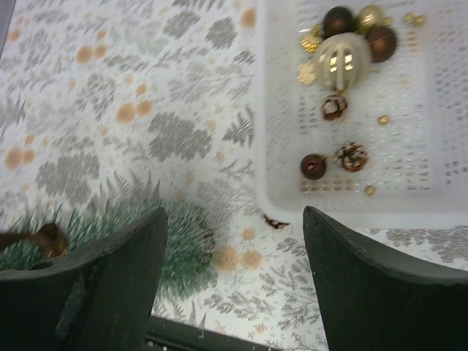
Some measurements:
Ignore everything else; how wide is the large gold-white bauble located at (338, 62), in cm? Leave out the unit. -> 7.2
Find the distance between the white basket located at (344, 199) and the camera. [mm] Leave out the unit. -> 405
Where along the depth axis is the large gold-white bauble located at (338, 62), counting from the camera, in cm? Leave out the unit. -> 37.0
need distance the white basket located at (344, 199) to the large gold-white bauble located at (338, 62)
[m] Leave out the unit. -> 0.185
